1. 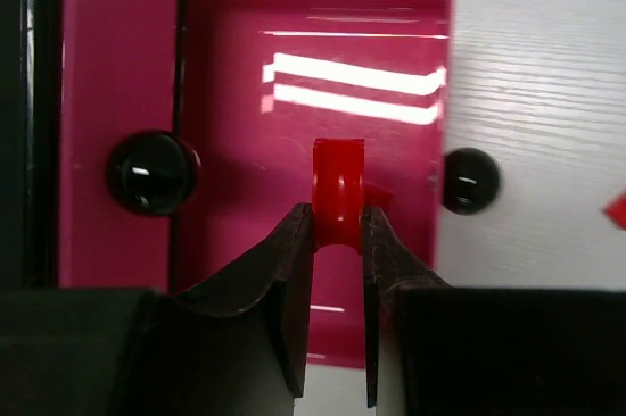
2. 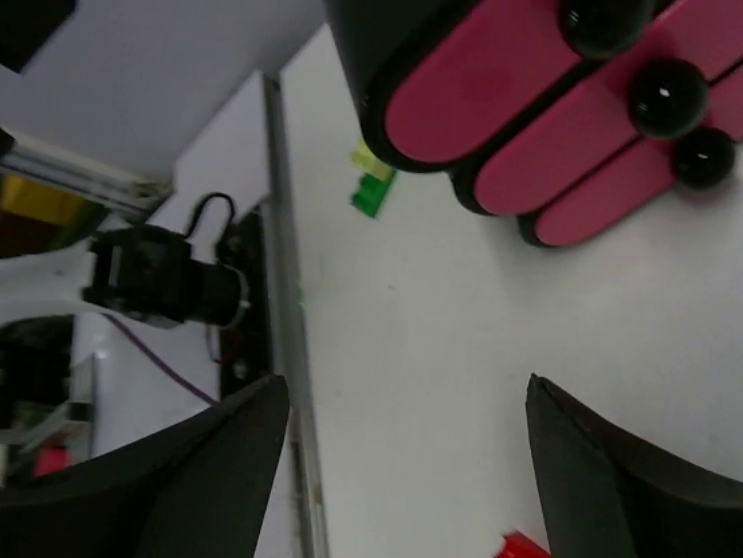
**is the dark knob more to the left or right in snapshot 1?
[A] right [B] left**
[B]

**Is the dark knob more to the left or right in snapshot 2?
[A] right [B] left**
[A]

